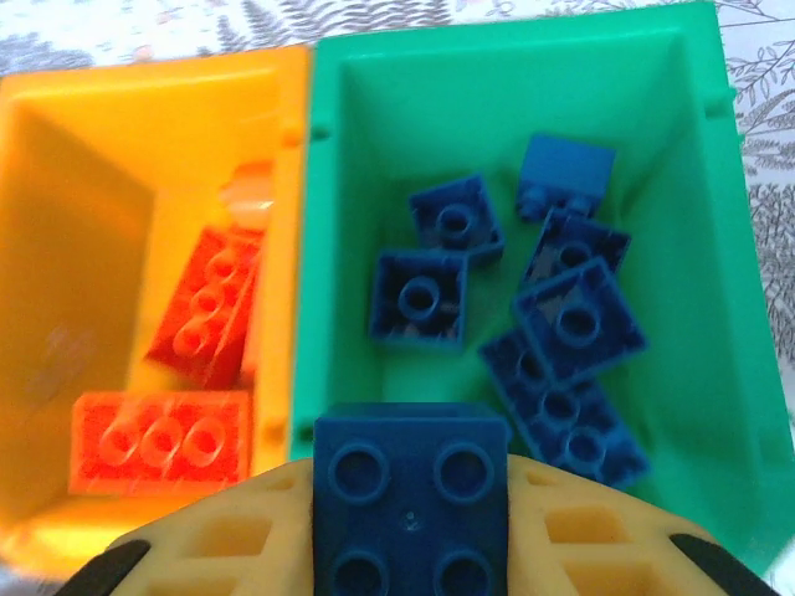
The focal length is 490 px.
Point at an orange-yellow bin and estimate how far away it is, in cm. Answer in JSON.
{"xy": [119, 155], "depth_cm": 20.4}
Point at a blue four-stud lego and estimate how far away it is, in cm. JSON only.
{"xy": [564, 174], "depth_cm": 17.8}
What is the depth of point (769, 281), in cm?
19.1
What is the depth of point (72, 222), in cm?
19.3
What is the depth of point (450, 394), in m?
0.196
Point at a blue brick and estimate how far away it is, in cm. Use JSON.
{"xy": [410, 503], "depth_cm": 7.4}
